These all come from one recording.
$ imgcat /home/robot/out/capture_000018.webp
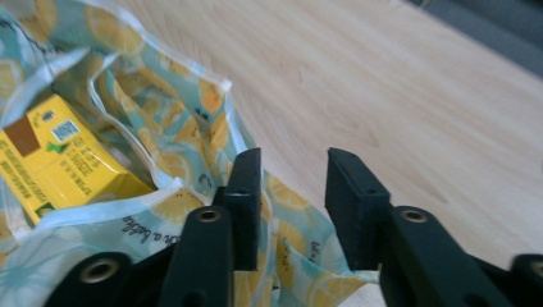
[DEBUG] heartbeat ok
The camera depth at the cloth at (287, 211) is 0.208 m.
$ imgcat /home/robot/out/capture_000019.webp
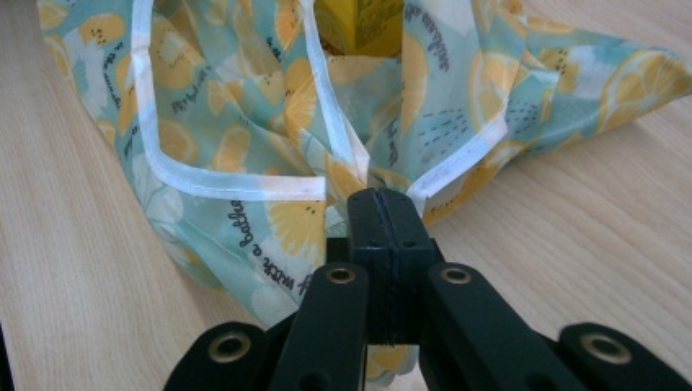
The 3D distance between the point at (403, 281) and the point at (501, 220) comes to 0.108 m.
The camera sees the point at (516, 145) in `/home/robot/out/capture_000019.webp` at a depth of 0.159 m.
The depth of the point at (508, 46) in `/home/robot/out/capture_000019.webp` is 0.150 m.
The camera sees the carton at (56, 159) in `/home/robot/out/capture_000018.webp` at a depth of 0.123 m.
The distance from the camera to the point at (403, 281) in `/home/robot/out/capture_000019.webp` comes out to 0.080 m.
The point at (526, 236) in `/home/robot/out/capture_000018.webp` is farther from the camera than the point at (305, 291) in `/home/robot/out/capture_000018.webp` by 0.045 m.
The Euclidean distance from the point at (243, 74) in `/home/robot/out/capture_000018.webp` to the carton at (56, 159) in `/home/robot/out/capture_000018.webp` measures 0.197 m.
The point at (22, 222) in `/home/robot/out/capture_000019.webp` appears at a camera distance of 0.173 m.
